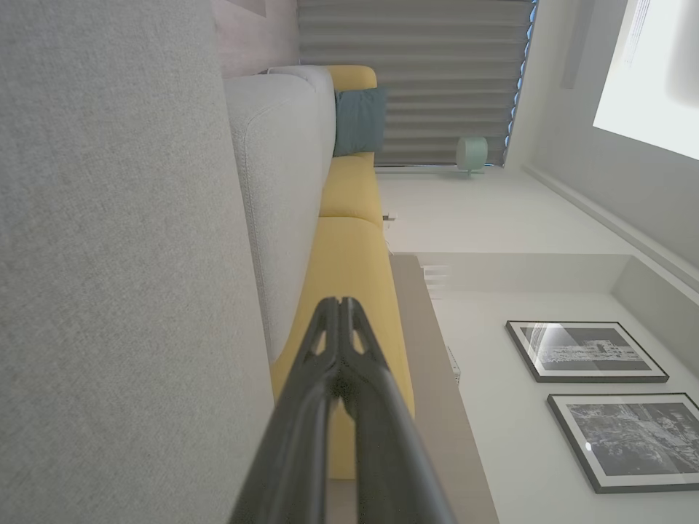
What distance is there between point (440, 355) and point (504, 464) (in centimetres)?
44.4

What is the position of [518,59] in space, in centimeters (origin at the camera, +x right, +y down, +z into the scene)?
(155.4, -187.4, 335.9)

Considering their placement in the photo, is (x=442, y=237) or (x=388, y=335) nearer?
(x=388, y=335)

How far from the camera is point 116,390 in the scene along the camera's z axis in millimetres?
184

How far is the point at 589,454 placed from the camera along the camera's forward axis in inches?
49.73

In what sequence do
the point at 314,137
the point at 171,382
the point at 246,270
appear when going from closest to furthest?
the point at 171,382
the point at 246,270
the point at 314,137

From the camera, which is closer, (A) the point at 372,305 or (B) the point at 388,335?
(B) the point at 388,335

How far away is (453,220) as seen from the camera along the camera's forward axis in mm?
2548

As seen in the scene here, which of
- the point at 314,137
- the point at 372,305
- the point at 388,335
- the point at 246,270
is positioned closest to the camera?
the point at 246,270

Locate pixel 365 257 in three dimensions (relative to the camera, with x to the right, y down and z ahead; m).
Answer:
(0.060, -0.015, 1.407)

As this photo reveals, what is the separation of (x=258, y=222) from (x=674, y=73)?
2.78 meters

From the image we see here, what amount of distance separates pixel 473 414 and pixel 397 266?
0.85 metres

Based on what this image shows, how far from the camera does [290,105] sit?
913 millimetres

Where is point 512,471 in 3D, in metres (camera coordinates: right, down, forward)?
(0.582, 0.748, 1.233)

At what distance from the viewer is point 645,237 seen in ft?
7.37

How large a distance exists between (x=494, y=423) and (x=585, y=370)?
581 mm

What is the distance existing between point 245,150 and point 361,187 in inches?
62.98

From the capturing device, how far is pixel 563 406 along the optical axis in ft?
4.78

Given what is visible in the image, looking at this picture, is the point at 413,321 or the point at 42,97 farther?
the point at 413,321

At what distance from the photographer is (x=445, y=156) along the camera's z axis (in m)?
3.78

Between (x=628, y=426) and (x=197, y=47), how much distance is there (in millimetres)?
1830

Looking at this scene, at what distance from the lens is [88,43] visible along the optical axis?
16.9 centimetres

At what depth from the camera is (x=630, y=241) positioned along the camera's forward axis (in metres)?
2.28
